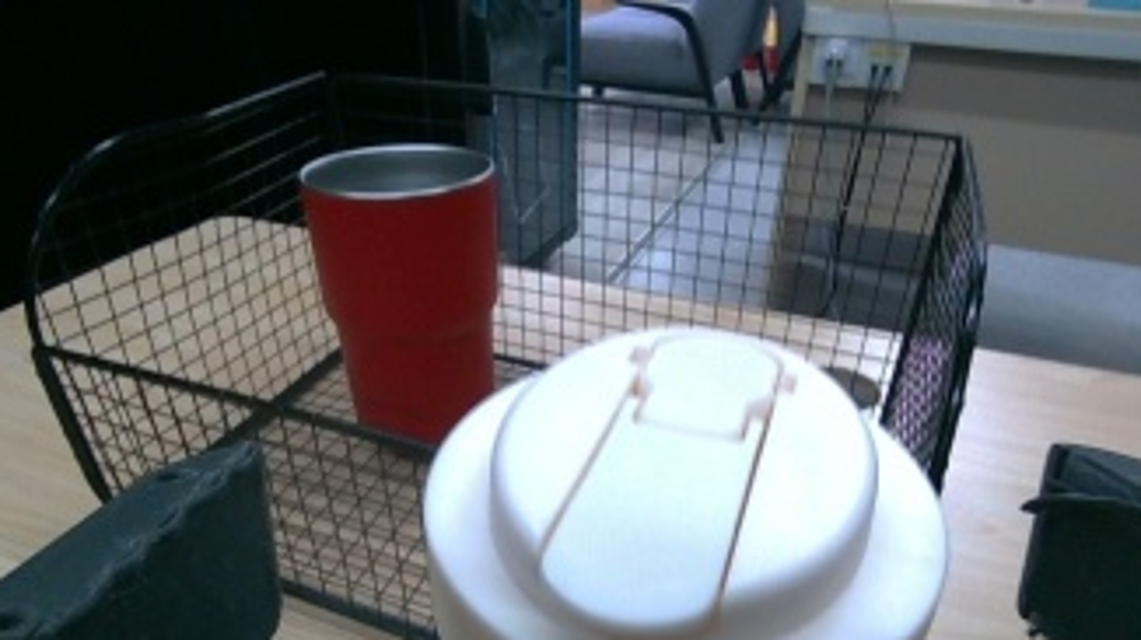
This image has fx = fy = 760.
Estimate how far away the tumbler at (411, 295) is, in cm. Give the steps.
Real size: about 7.4 cm
Edge pixels: (326, 304), (493, 287)
Apparent size = sqrt((493 - 326)^2 + (304 - 287)^2) = 168 px
Depth = focal length * real size / apparent size = 760 * 7.4 / 168 = 33.5 cm
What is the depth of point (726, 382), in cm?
13.2
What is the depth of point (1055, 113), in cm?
135.4
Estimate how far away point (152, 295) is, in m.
0.565
